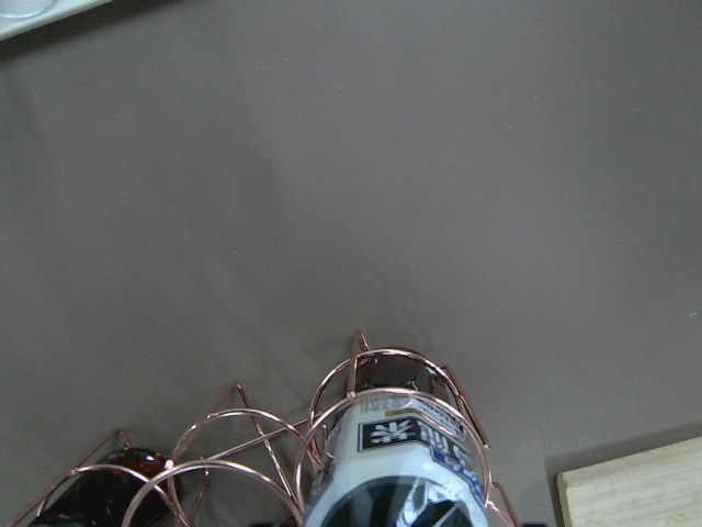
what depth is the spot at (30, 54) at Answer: Approx. 12 inches
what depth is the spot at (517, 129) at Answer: Approx. 13 inches
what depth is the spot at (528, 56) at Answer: Approx. 12 inches
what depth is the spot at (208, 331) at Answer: Approx. 13 inches
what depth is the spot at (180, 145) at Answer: Approx. 12 inches
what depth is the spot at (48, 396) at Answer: Approx. 13 inches
